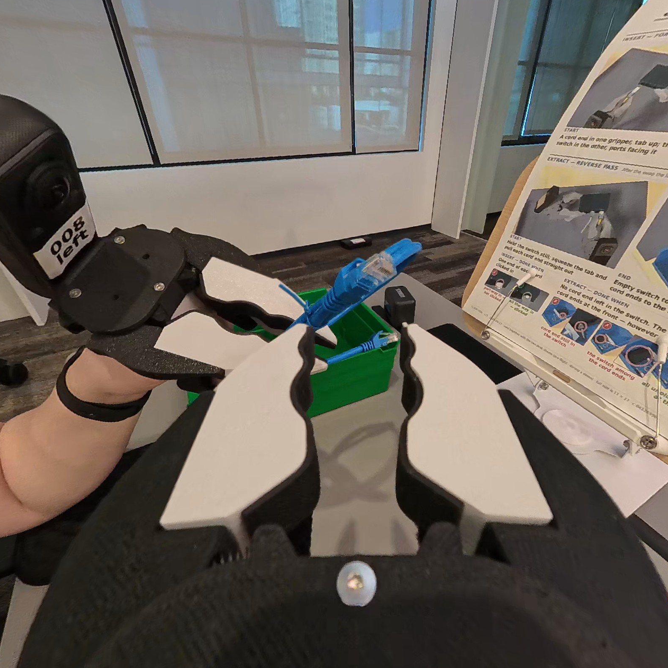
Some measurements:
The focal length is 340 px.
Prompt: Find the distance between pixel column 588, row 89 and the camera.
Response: The camera depth at pixel column 588, row 89 is 1 foot.

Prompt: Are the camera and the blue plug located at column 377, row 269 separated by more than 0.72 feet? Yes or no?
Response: no

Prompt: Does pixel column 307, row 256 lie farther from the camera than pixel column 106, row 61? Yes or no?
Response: yes

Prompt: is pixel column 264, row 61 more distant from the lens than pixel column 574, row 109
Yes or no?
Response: yes

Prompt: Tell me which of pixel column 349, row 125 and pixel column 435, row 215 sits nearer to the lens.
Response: Between pixel column 349, row 125 and pixel column 435, row 215, the lens is nearest to pixel column 349, row 125.

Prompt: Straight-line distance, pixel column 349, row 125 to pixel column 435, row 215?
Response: A straight line from pixel column 349, row 125 to pixel column 435, row 215 would be 4 feet long.

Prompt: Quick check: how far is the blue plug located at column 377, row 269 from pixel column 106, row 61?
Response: A string stretched from the blue plug located at column 377, row 269 to pixel column 106, row 61 would measure 9 feet.

